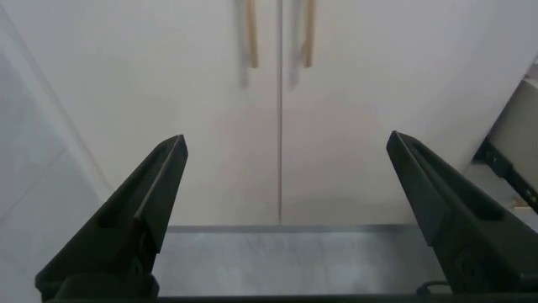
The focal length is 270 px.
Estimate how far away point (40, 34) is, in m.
0.39
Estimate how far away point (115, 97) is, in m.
0.46
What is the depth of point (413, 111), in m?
0.48
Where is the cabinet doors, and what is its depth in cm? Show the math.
Pixel: (361, 126)
Edge pixels: (283, 112), (499, 112)
Size in the image = 499 − 283 = 216 px
Actual size ≈ 39.3 cm
Distance from the camera = focal length × actual size ÷ size in the image = 270 × 39.3 ÷ 216 = 49.1 cm
